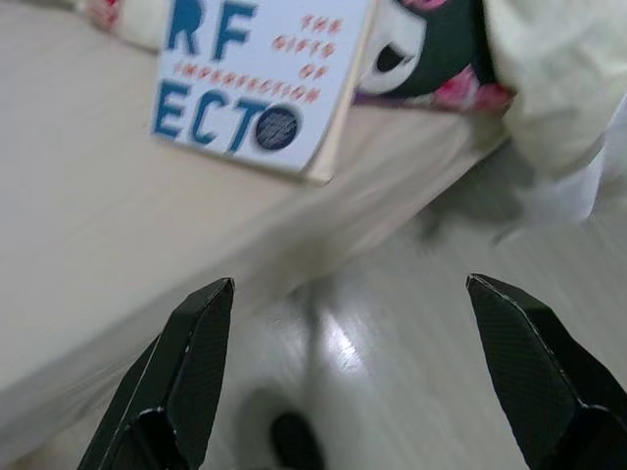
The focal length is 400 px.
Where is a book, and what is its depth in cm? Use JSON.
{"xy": [260, 84], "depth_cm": 23.2}
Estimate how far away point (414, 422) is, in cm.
63.3
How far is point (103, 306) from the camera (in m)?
0.25
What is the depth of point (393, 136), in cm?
26.4
